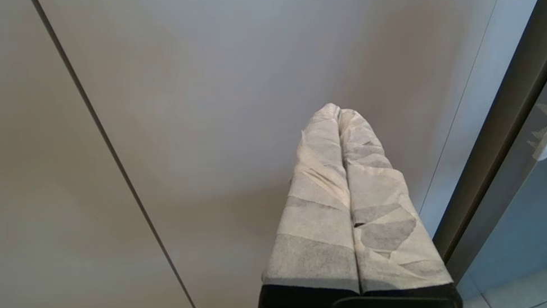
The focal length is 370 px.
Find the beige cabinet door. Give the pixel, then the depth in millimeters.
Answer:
[198, 47], 352 millimeters

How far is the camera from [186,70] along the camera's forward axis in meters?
0.37

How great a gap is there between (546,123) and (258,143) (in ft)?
1.36

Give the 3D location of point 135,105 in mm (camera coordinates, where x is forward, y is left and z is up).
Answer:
(380, 138, 49)

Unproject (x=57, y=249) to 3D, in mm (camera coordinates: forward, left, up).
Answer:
(501, 278, -122)

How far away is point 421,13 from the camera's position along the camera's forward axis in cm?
38.7

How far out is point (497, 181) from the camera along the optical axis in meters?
0.62

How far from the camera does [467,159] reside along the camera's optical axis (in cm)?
63.5

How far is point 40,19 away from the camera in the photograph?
0.30 meters

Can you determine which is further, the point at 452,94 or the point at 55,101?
the point at 452,94

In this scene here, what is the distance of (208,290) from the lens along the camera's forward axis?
68.3 cm

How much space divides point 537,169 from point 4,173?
70.0 centimetres

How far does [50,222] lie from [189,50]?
0.28 m

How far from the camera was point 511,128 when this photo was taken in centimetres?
56.2

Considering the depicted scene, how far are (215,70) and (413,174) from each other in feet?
1.29

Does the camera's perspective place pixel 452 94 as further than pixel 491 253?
No

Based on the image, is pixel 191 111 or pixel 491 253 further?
pixel 491 253

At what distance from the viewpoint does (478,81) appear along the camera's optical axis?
0.49m
